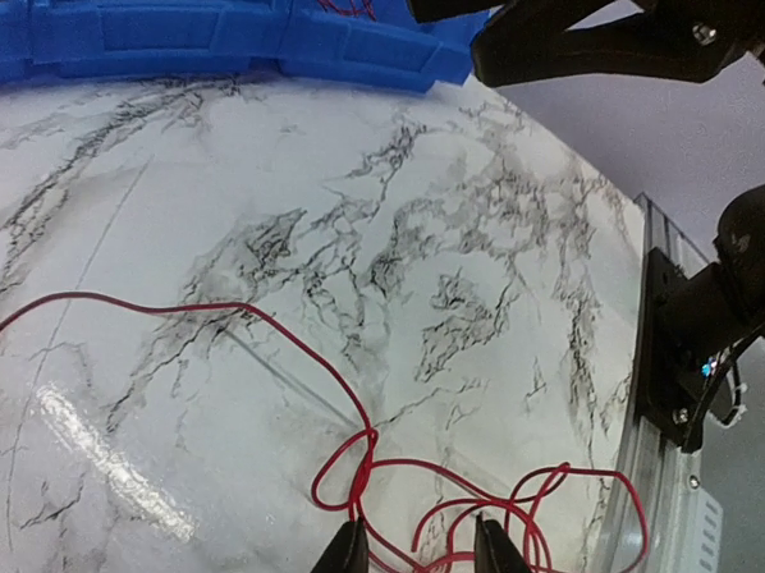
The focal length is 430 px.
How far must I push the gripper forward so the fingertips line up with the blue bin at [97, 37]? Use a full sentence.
Moving straight along its axis, the tool tip reaches the level of the blue bin at [97, 37] after 14.2 cm.
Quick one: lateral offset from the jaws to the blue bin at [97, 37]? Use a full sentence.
The left/right gap between the gripper fingers and the blue bin at [97, 37] measures 17.6 cm to the left.
